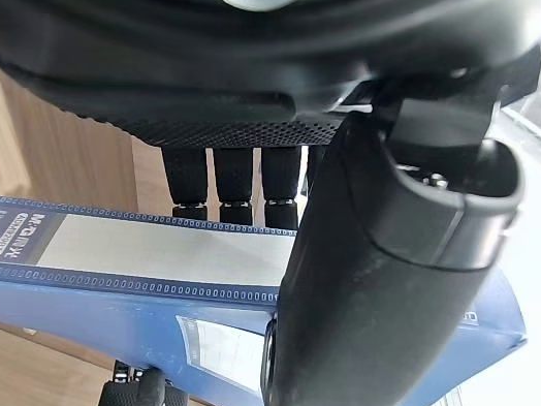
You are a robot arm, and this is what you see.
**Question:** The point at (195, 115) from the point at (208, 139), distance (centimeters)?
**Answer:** 4.4 cm

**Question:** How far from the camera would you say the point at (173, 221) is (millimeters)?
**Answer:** 128 mm

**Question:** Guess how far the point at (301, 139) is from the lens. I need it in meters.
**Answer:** 0.107 m

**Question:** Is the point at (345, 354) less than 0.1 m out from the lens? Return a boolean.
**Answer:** True

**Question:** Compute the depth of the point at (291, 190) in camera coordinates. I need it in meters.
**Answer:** 0.157 m

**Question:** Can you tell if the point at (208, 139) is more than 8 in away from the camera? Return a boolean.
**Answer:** False

